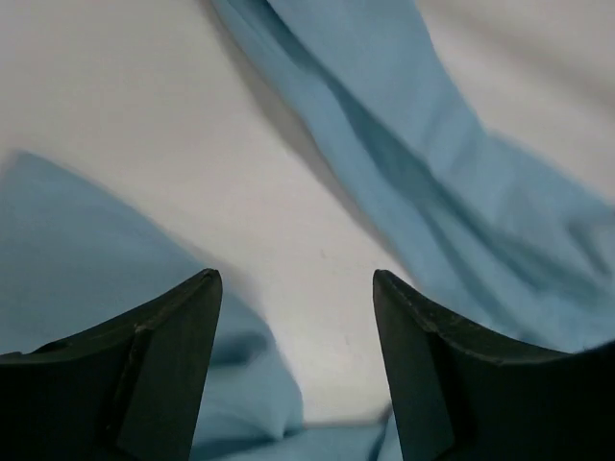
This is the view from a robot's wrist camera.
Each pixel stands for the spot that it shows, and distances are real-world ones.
Q1. Could you work out the distance between the spot at [445, 185] and the spot at [363, 272]?
A1. 9.3 cm

Q2. The spot at [138, 413] and the spot at [294, 74]: distance?
A2. 21.9 cm

Q3. Find the distance between the spot at [540, 282] and the spot at [405, 226].
A3. 14.6 cm

